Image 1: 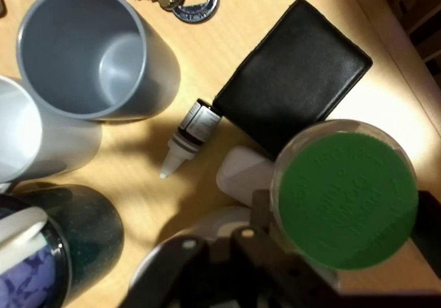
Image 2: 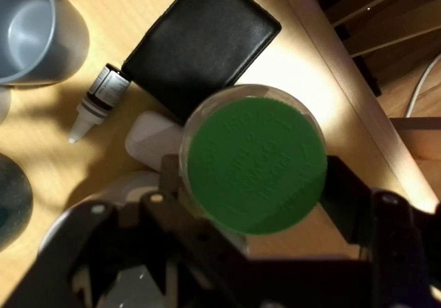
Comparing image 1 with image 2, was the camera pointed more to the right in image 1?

no

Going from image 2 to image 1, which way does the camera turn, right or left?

left

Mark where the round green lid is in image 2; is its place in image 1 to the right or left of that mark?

right

